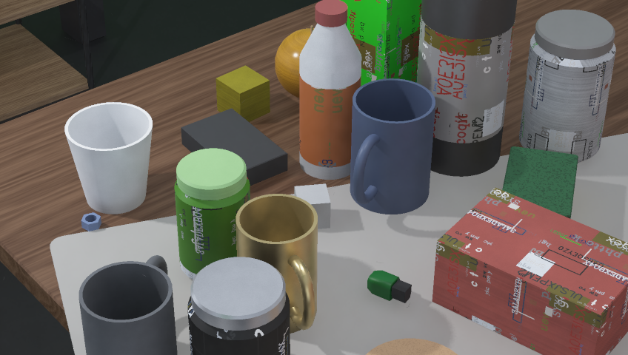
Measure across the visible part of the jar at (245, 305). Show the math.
True span ≈ 7.7 cm
Endpoints: (188, 305), (289, 305)
Apparent span = 289 - 188 = 101 px
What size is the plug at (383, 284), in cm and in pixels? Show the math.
True span ≈ 3.9 cm
Endpoints: (368, 278), (410, 295)
Apparent span = √((410 - 368)² + (295 - 278)²) = 45 px
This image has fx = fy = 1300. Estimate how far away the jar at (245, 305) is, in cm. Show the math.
Distance from the camera = focal length · true span / apparent span = 1300 · 7.7 / 101 = 99.1 cm
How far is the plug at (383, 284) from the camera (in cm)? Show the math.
Distance from the camera = focal length · true span / apparent span = 1300 · 3.9 / 45 = 112.7 cm
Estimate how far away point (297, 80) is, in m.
1.352
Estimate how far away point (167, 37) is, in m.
2.870
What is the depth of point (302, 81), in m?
1.227
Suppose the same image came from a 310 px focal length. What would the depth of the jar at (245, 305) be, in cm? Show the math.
Distance from the camera = focal length · true span / apparent span = 310 · 7.7 / 101 = 23.6 cm
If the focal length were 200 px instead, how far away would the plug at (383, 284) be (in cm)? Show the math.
Distance from the camera = focal length · true span / apparent span = 200 · 3.9 / 45 = 17.3 cm
